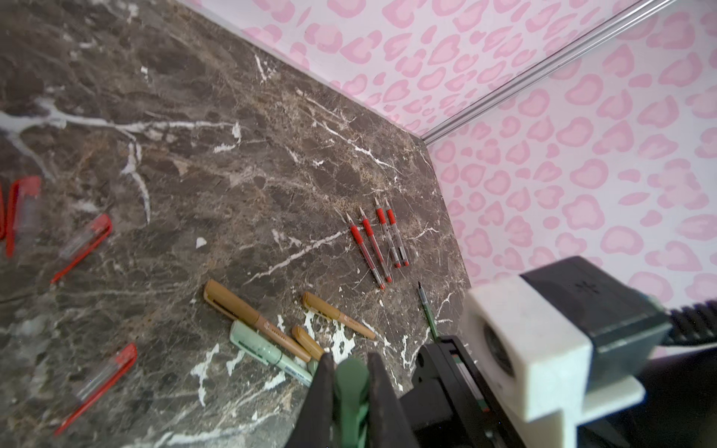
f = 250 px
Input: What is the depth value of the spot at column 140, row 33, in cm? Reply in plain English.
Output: The spot at column 140, row 33 lies at roughly 26 centimetres from the camera.
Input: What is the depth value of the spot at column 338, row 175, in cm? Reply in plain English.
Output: From the lens, the spot at column 338, row 175 is about 43 centimetres away.
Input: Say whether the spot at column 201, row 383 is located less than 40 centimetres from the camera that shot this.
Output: Yes
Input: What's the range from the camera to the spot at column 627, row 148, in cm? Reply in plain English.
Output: In this image, the depth of the spot at column 627, row 148 is roughly 60 centimetres.
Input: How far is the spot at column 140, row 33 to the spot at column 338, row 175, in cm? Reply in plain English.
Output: From the spot at column 140, row 33 to the spot at column 338, row 175 it is 28 centimetres.
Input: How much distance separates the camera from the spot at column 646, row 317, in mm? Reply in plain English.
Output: The spot at column 646, row 317 has a depth from the camera of 71 millimetres.
